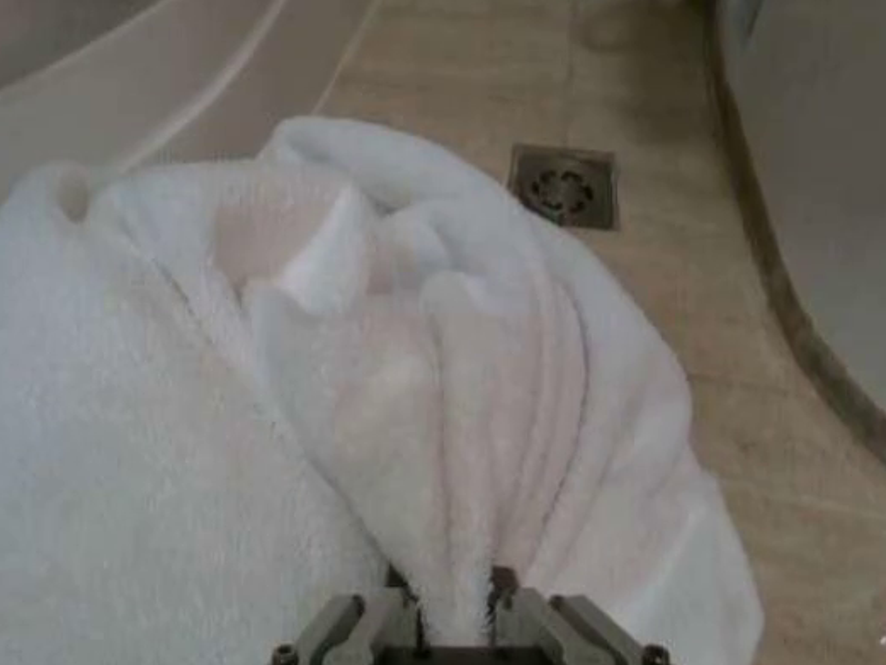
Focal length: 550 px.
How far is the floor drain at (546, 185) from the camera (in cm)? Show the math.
Actual size ≈ 9.6 cm
Endpoints: (509, 182), (614, 191)
Size in pixels = √((614 − 509)² + (191 − 182)²) = 105 px
Distance from the camera = focal length × actual size / size in pixels = 550 × 9.6 / 105 = 50.3 cm
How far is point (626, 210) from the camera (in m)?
0.490
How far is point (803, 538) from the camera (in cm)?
33.2
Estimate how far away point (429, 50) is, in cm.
63.0
